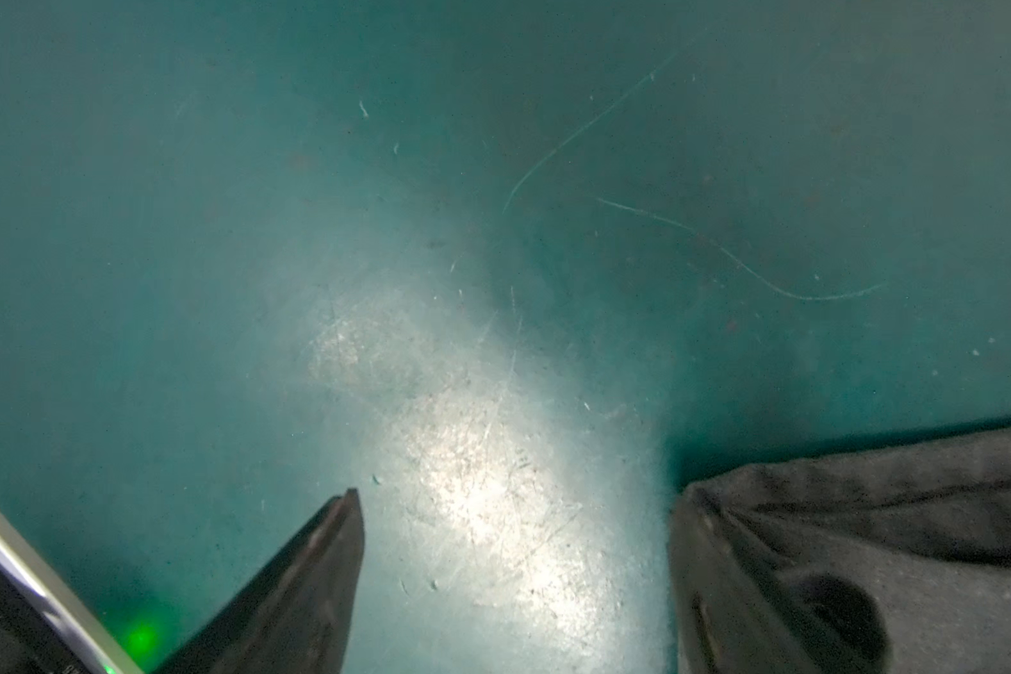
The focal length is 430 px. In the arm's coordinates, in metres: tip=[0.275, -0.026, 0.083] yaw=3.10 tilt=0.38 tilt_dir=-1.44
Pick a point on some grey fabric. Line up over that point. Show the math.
Grey fabric: at (981, 530)
Going straight down, the gripper lands at: (532, 403)
Gap right in the picture ~ 0.162 m
Gap up in the picture ~ -0.037 m
Picture right, in the arm's axes = (cos(yaw), sin(yaw)) = (cos(3.10), sin(3.10)) = (-0.999, 0.042)
Picture up, in the arm's axes = (-sin(yaw), cos(yaw)) = (-0.042, -0.999)
Move = gap right * picture right + gap up * picture up = 0.162 * (-0.999, 0.042) + (-0.037) * (-0.042, -0.999) = (-0.160, 0.044) m
Goal = tip + move = (0.275, -0.026) + (-0.160, 0.044) = (0.115, 0.018) m
Distance to move = sqrt((-0.160)**2 + 0.044**2) = 0.166 m
Already lined up (within 0.02 m)? 0.166 >= 0.02, so no
